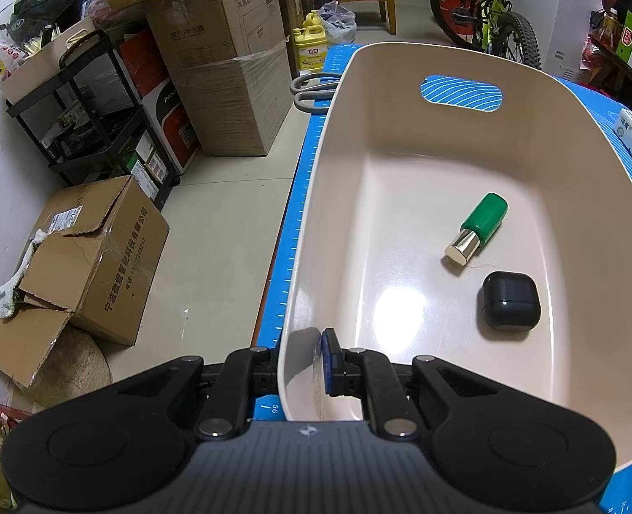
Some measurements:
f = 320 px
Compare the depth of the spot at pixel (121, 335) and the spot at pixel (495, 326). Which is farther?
the spot at pixel (121, 335)
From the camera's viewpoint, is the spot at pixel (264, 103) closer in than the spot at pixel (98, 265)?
no
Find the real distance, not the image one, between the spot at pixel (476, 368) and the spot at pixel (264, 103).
~93.2 centimeters
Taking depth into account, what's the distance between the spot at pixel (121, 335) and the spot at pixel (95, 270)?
~18.3 centimeters
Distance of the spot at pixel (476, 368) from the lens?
~19.1 centimeters
